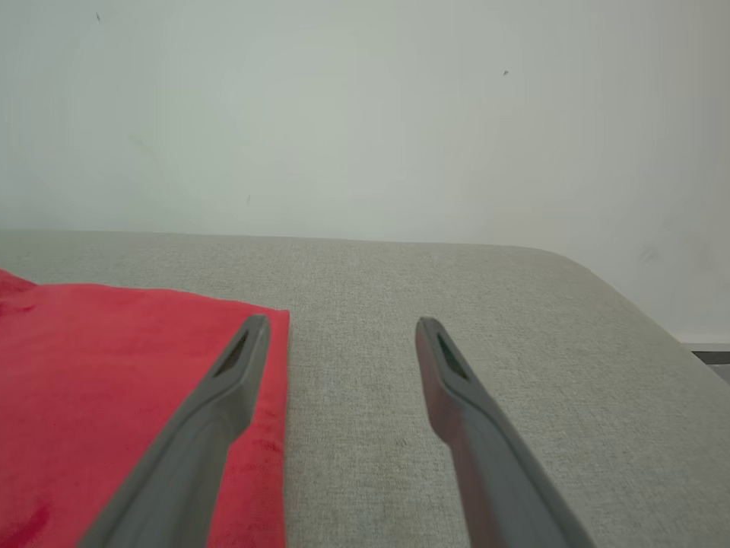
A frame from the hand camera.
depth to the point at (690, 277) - 74.7 centimeters.
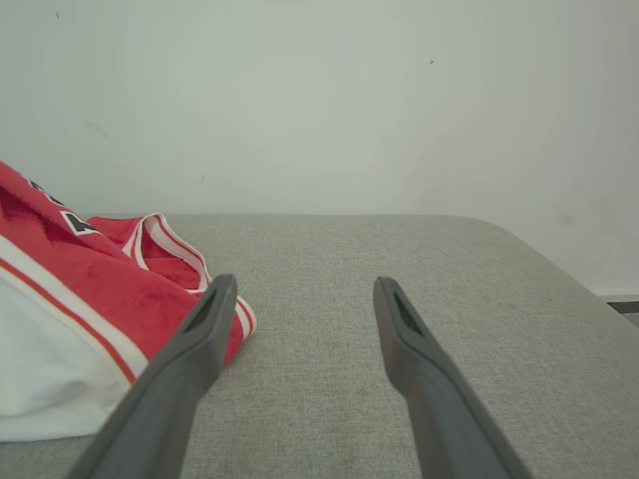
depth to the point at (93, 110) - 53.7 centimeters.
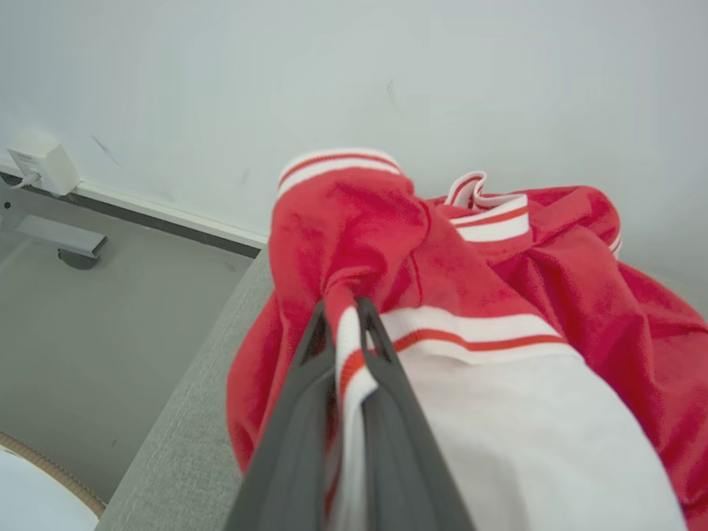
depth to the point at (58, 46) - 49.8 centimeters.
